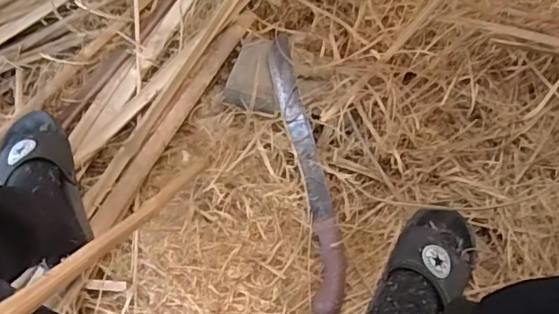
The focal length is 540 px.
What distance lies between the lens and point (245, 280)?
2.407ft

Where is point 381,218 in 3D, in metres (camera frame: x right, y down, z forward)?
(0.146, 0.088, 0.775)

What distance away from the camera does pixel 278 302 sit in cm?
72.5

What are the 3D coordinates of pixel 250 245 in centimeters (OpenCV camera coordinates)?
(-4.0, 12.3, 74.9)

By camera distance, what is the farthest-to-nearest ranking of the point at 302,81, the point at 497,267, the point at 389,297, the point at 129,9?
1. the point at 129,9
2. the point at 302,81
3. the point at 497,267
4. the point at 389,297

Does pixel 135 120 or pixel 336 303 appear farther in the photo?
pixel 135 120

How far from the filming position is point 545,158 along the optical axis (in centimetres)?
74.0

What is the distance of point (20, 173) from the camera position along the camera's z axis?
682mm

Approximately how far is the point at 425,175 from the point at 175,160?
14.62 inches

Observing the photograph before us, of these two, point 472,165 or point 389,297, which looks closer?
point 389,297

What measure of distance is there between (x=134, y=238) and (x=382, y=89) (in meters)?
0.410

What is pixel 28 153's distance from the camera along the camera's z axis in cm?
71.0

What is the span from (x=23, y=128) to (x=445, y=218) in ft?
2.007

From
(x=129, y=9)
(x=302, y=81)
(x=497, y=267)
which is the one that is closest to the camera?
(x=497, y=267)

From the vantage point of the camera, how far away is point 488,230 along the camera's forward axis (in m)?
0.749

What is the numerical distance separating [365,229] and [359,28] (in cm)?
30.4

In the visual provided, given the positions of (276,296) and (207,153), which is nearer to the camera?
(276,296)

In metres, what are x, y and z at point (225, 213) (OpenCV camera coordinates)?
(-0.076, 0.080, 0.758)

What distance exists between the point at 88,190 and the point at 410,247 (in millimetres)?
455

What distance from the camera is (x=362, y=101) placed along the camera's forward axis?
0.773 meters

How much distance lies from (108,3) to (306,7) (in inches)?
12.72

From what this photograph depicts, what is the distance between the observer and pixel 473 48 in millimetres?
765

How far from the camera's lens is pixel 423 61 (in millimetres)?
771
